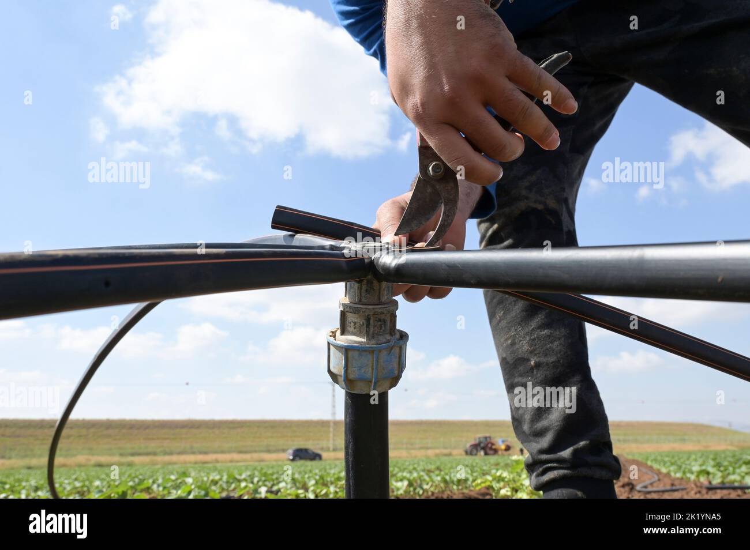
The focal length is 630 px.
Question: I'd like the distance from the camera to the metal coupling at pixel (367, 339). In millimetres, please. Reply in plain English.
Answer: From where the picture was taken, the metal coupling at pixel (367, 339) is about 553 millimetres away.

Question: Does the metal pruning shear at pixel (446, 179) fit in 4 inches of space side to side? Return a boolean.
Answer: True

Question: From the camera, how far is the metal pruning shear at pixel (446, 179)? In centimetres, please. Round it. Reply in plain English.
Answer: The camera is separated from the metal pruning shear at pixel (446, 179) by 58 centimetres.

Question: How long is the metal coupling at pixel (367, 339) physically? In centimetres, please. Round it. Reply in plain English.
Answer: The estimated length of the metal coupling at pixel (367, 339) is 10 centimetres.

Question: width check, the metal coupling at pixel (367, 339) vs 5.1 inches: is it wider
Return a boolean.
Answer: False

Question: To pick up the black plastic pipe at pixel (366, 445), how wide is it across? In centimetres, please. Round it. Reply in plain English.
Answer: The real width of the black plastic pipe at pixel (366, 445) is roughly 4 centimetres.

